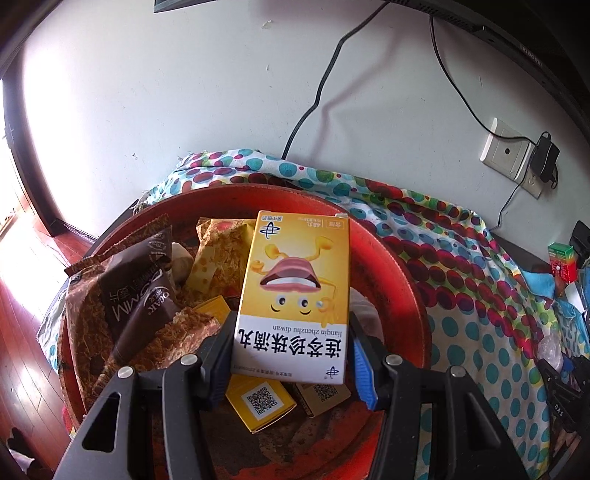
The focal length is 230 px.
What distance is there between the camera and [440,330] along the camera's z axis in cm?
18.8

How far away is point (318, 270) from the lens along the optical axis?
0.103 metres

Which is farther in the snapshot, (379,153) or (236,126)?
(236,126)

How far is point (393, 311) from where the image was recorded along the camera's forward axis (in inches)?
7.49

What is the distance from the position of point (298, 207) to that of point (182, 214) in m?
0.141

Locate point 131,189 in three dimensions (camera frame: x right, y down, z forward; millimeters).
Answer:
(-471, -192, 528)

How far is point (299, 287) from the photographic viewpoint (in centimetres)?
10.0

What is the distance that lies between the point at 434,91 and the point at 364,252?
0.869 ft

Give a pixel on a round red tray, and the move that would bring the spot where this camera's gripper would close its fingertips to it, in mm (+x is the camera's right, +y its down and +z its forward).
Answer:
(376,261), offset (85, -28, 85)

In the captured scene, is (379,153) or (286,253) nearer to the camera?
(286,253)

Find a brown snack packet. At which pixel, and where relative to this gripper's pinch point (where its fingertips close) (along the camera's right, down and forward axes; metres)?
(140,288), offset (-0.095, -0.013, -0.011)

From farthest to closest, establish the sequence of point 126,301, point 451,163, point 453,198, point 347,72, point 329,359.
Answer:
point 453,198 > point 451,163 > point 347,72 > point 126,301 > point 329,359

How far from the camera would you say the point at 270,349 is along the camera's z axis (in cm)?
9.0

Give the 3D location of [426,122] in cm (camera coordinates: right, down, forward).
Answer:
(20.0, -19.7, 25.0)

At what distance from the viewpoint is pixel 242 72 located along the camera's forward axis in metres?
0.269

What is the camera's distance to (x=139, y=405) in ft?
0.168

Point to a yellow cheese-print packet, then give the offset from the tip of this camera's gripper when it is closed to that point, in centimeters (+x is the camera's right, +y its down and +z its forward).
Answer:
(218, 251), offset (-6.1, -3.7, 5.2)

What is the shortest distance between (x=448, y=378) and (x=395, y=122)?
33.5 centimetres

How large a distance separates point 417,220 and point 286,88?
28.4cm

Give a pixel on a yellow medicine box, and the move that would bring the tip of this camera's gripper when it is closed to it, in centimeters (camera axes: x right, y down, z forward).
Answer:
(295, 281), offset (0.2, -2.3, -2.9)

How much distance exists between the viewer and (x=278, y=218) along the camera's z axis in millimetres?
117

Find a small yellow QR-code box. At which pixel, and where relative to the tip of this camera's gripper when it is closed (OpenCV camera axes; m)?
[260, 404], offset (-0.016, 0.046, -0.028)
